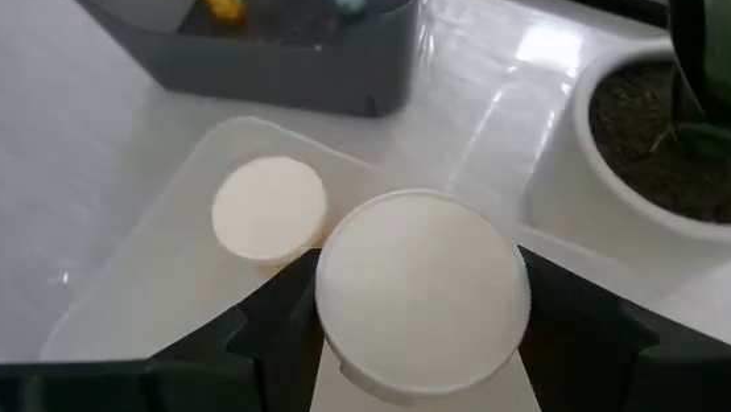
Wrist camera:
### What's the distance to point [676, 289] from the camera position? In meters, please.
0.197 meters.

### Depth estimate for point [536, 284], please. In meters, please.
0.085 meters.

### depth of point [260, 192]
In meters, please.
0.172 meters.

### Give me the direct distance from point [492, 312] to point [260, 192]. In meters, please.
0.114 meters.

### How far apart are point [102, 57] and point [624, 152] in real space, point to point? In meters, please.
0.350 meters.

